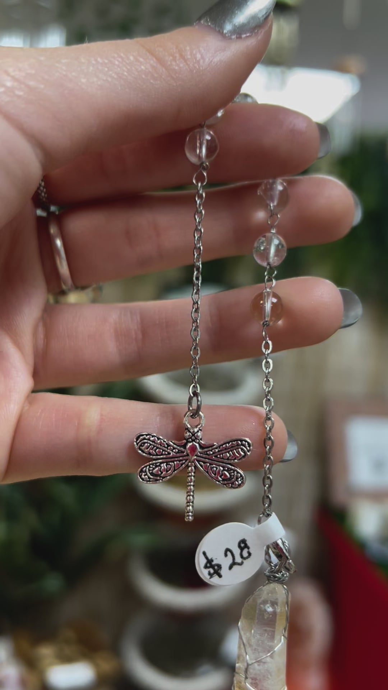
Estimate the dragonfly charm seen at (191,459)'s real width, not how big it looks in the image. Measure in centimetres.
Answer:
2.3
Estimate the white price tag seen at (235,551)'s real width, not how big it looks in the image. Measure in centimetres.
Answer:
1.2
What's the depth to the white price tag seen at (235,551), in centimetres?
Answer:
17.1
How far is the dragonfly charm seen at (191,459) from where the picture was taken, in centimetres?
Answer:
17.7
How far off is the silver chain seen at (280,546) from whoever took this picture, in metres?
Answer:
0.171
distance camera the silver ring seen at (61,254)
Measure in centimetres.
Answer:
19.2
